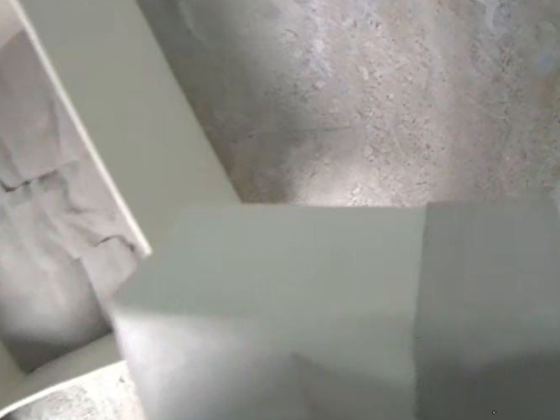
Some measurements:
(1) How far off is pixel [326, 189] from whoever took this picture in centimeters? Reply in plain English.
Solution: Approximately 15.6 cm.
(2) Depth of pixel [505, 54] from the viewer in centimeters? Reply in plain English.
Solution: 12.9 cm.
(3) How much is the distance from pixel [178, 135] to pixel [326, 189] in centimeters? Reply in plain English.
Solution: 4.1 cm or so.
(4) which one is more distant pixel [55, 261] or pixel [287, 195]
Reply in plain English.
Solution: Pixel [55, 261] is more distant.
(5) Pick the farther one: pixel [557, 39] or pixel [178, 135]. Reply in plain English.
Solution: That's pixel [178, 135].
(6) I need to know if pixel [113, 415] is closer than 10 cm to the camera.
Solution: no
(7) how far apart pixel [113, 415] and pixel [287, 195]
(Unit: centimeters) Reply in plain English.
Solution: It's about 8.9 cm.
